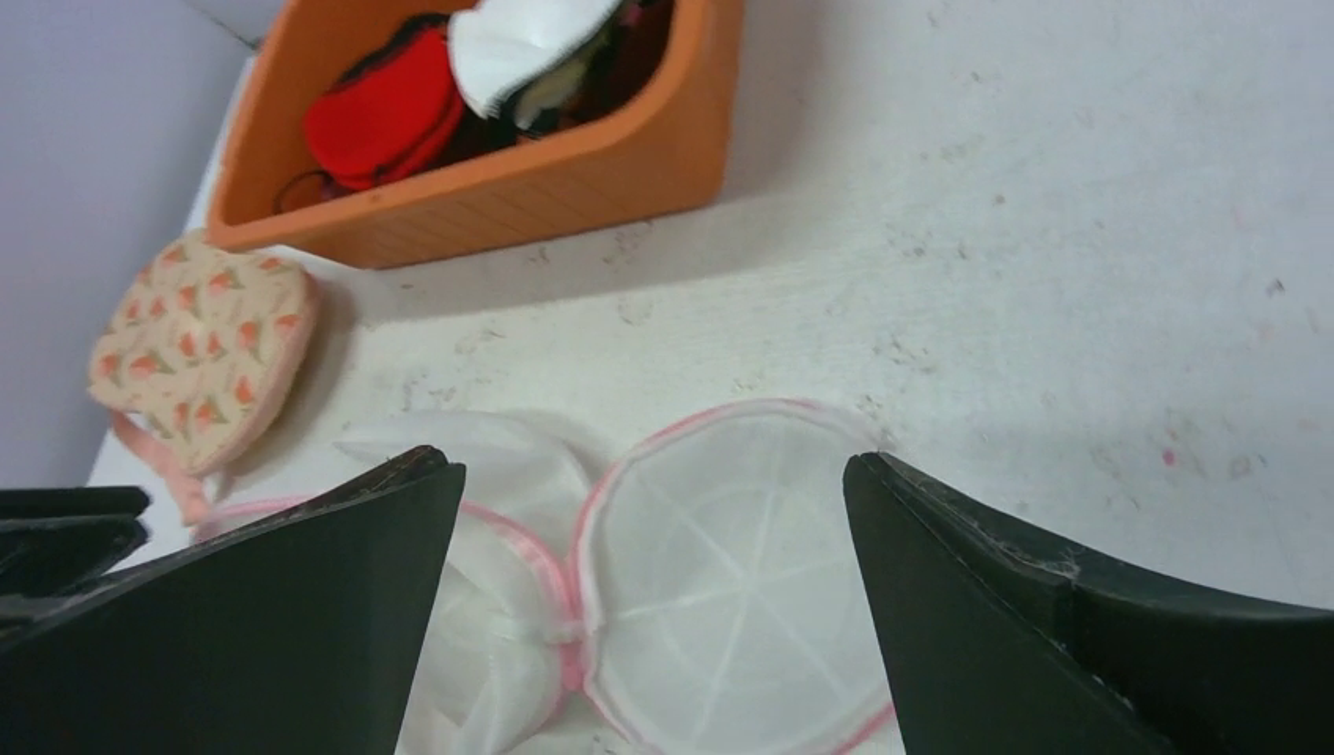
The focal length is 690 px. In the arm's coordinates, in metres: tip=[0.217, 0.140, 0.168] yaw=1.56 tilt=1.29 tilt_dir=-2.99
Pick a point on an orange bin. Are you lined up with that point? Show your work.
Orange bin: at (552, 169)
Spot straight below the gripper: (850, 548)
Error right in the image ≈ -0.094 m
Error up in the image ≈ 0.164 m
Image right, in the arm's axes = (cos(yaw), sin(yaw)) = (cos(1.56), sin(1.56)) = (0.011, 1.000)
Image up, in the arm's axes = (-sin(yaw), cos(yaw)) = (-1.000, 0.011)
Move = error right × image right + error up × image up = -0.094 × (0.011, 1.000) + 0.164 × (-1.000, 0.011) = (-0.165, -0.092) m
New position = tip + move = (0.217, 0.140) + (-0.165, -0.092) = (0.052, 0.048) m
Length of the move = √((-0.165)² + (-0.092)²) = 0.189 m
Lined up (within 0.02 m)? 0.189 ≥ 0.02, so no
